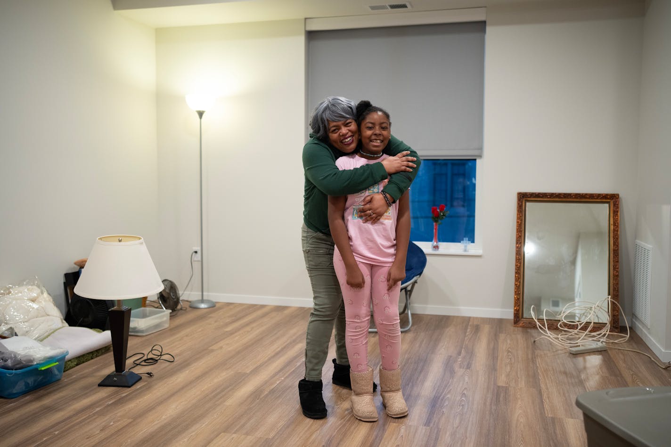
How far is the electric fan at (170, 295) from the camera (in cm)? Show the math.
Edges: (171, 280), (171, 312)
Real size ≈ 25.2 cm
Size in pixels = 312 − 280 = 32 px
Focal length ≈ 570 px
Distance from the camera = focal length × real size / size in pixels = 570 × 25.2 / 32 = 448.9 cm
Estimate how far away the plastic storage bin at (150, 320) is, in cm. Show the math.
Edges: (129, 322), (169, 322)
Real size ≈ 27.9 cm
Size in pixels = 169 − 129 = 40 px
Distance from the camera = focal length × real size / size in pixels = 570 × 27.9 / 40 = 397.6 cm
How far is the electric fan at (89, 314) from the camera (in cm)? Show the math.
Edges: (65, 316), (109, 324)
Real size ≈ 30.0 cm
Size in pixels = √((109 − 65)² + (324 − 316)²) = 45 px
Distance from the camera = focal length × real size / size in pixels = 570 × 30.0 / 45 = 380.0 cm
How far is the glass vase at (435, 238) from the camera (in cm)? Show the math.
Edges: (435, 222), (435, 251)
Real size ≈ 23.5 cm
Size in pixels = 251 − 222 = 29 px
Distance from the camera = focal length × real size / size in pixels = 570 × 23.5 / 29 = 461.9 cm
